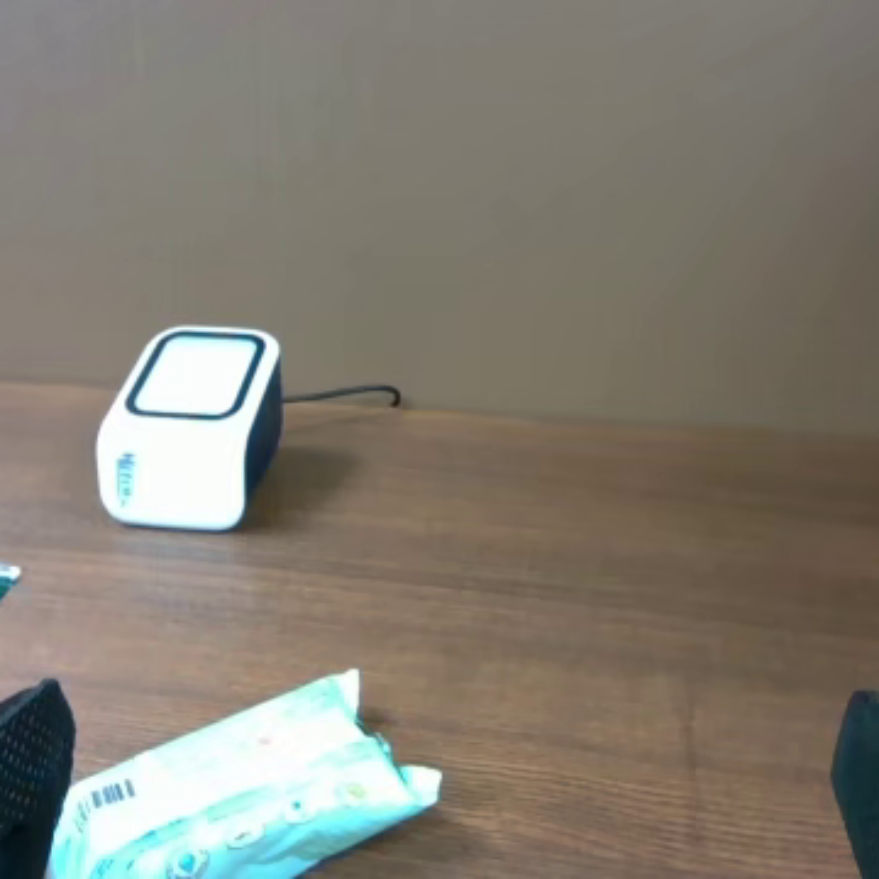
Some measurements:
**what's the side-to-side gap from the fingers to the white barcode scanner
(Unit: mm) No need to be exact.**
left: 152 mm

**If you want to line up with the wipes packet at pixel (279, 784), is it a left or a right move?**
left

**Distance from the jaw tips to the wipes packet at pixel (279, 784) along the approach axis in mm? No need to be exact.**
121 mm

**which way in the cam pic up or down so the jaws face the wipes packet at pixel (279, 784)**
down

